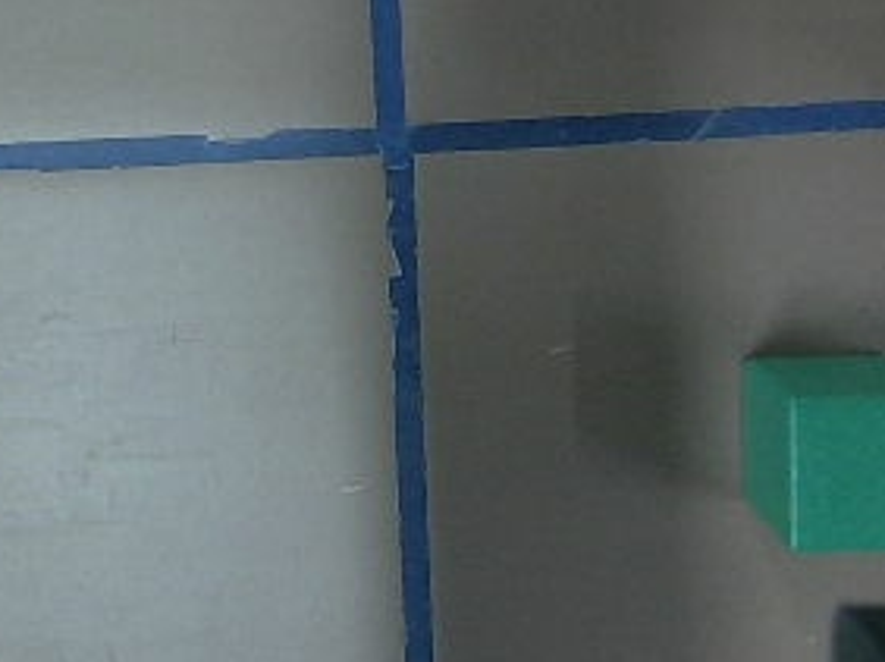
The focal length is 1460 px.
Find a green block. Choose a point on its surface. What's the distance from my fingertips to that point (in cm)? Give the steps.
Where the fingertips would meet: pixel (375, 646), depth ≈ 16.0 cm
Green block: pixel (842, 431), depth ≈ 44.0 cm
Forward = object depth - fingertip depth = 44.0 - 16.0 = 28.0 cm
Right of the fingertips ≈ 16.3 cm
Down from the fingertips ≈ 3.5 cm
Distance = √(forward² + right² + down²) = √(28.0² + 16.3² + 3.5²) = 32.6 cm
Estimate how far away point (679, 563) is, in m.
0.50
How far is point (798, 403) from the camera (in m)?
0.44
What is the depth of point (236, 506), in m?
0.50
